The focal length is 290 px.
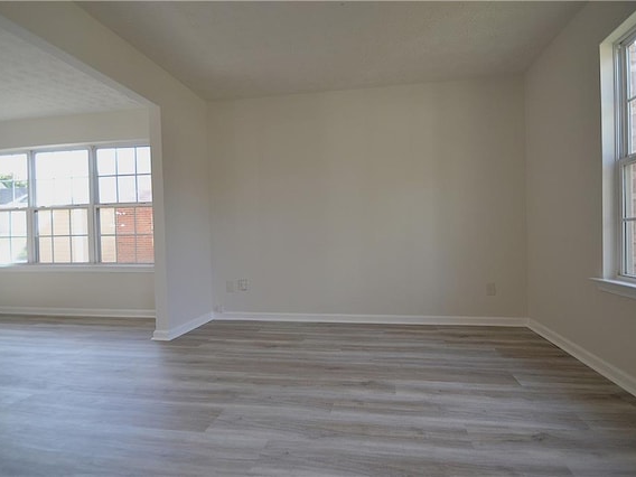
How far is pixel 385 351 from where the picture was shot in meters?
2.55

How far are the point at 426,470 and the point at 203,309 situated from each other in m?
3.00

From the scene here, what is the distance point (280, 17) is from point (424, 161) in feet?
6.44

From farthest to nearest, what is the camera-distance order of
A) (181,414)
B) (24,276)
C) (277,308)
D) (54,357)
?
1. (24,276)
2. (277,308)
3. (54,357)
4. (181,414)

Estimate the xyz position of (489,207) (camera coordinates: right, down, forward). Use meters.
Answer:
(1.89, -0.34, 3.10)

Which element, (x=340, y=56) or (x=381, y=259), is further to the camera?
(x=381, y=259)

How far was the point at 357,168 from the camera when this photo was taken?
3383mm

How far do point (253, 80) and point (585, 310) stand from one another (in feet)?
12.2

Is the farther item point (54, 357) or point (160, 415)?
point (54, 357)

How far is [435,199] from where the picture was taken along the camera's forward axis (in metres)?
3.21

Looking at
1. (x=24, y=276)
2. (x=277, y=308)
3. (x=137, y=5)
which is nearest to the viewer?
(x=137, y=5)

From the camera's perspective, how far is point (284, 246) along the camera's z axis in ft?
11.8

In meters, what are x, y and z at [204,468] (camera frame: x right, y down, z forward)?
(-0.50, 1.02, 1.33)

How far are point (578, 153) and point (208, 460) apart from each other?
3.15 metres

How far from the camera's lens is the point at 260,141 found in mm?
3615

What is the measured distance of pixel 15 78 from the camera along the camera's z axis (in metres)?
3.21

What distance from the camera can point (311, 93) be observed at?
11.4 ft

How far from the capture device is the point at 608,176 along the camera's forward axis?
75.3 inches

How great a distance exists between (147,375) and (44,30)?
7.99 ft

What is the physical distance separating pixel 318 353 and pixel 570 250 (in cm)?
229

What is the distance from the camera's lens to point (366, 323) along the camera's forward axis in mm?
3370

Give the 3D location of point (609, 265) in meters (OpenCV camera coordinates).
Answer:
(2.04, 0.19, 1.93)

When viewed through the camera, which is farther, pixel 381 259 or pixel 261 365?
pixel 381 259
